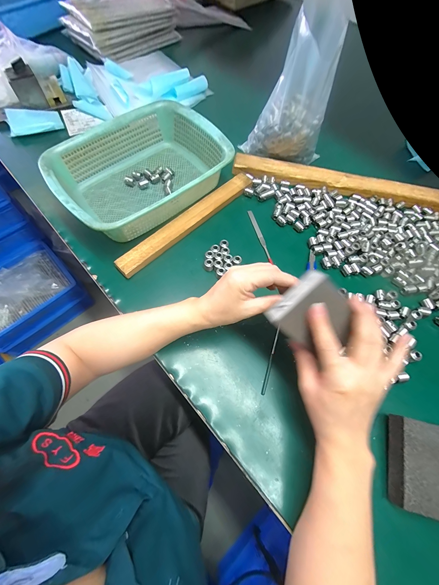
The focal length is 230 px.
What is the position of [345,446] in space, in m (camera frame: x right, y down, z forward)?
(0.127, 0.157, 0.233)

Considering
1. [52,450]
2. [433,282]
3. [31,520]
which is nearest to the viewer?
[31,520]

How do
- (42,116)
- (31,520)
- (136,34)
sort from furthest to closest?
(136,34) > (42,116) > (31,520)

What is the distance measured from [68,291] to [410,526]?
1.115 m

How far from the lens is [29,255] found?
0.961 meters

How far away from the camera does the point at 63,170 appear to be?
0.413 metres

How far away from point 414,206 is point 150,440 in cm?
65.6

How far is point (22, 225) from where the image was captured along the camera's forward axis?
2.963 feet

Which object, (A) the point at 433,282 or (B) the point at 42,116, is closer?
(A) the point at 433,282

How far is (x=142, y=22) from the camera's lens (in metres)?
0.634

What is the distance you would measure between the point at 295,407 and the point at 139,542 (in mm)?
274

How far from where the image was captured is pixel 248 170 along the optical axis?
0.488m

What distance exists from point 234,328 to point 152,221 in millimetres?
230

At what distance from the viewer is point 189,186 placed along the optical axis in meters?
0.383

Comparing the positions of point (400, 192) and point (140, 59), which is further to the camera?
point (140, 59)

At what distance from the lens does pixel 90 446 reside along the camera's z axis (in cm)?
23.5

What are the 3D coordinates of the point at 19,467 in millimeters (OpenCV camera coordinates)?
(-163, 144, 178)

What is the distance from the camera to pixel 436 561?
28.8cm

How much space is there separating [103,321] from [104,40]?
756 mm

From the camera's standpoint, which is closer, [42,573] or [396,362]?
[42,573]

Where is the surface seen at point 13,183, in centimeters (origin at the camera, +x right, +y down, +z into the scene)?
(-109.1, -57.1, 121.4)

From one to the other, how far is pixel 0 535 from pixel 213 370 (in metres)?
0.239

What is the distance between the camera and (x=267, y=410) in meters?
0.313
